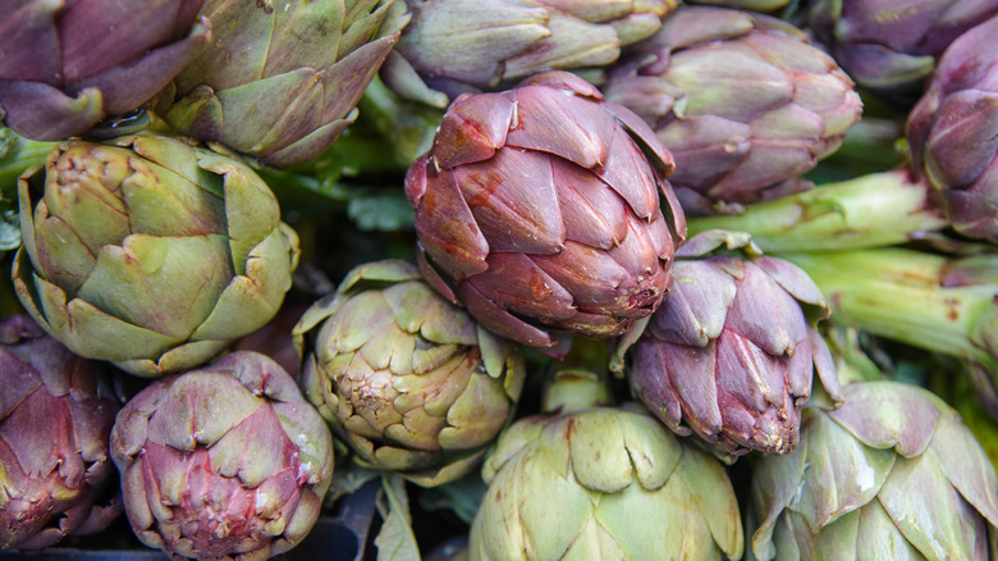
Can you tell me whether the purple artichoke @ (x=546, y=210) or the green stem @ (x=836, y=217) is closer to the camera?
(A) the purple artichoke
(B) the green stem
(A)
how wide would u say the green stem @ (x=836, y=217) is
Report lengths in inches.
0.9 inches
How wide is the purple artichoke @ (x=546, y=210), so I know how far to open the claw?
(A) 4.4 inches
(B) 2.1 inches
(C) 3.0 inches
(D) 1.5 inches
(C)
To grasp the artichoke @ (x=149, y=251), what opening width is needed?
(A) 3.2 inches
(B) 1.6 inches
(A)
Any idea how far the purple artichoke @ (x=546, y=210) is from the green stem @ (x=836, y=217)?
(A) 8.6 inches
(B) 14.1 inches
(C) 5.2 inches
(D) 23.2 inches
(C)
